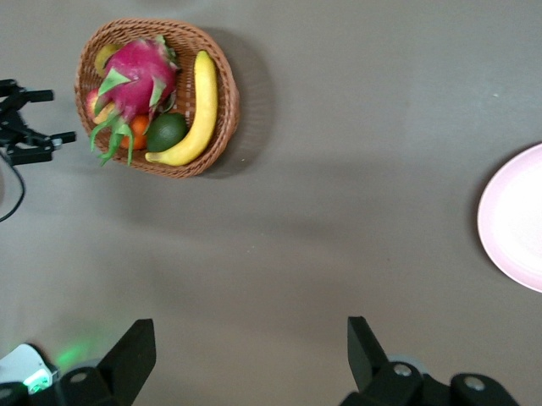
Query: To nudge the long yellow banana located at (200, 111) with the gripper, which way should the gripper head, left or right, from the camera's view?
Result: left
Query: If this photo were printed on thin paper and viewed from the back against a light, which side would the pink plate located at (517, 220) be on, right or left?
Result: left
